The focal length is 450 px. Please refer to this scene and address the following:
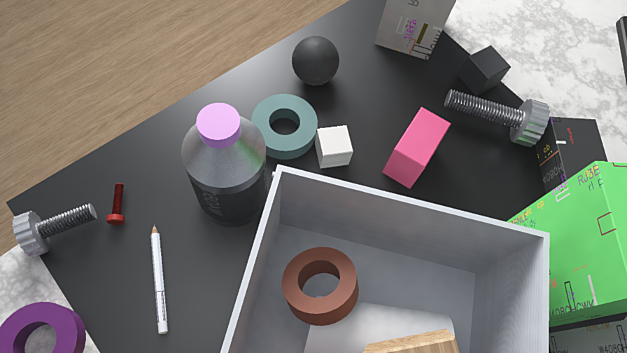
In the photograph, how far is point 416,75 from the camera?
0.52 m

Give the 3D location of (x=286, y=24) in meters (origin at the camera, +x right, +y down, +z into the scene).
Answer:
(-0.098, -0.552, 1.634)

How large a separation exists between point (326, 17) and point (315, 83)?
115mm

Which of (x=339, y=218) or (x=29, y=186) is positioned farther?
(x=29, y=186)

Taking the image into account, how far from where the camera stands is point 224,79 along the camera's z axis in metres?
0.49

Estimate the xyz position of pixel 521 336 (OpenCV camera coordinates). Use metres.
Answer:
(0.145, 0.112, 0.315)

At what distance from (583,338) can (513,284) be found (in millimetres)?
81

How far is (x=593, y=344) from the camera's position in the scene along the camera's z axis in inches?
13.80

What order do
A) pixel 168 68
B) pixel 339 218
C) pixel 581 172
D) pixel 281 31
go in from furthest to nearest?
pixel 281 31 → pixel 168 68 → pixel 339 218 → pixel 581 172

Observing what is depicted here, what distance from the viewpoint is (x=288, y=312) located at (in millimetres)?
396

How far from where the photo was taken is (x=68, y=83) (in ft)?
4.77

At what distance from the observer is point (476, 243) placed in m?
0.36

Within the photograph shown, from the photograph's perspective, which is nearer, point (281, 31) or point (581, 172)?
point (581, 172)

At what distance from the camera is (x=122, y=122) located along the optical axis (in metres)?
1.41

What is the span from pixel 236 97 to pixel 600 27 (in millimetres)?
471

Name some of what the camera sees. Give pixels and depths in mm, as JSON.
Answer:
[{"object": "bolt", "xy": [117, 206], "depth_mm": 414}, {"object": "ball", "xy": [315, 60], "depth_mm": 459}, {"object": "pencil", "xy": [159, 282], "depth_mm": 393}, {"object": "block", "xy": [333, 146], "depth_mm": 438}]

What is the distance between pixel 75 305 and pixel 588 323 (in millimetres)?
461

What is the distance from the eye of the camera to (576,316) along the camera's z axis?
34.0cm
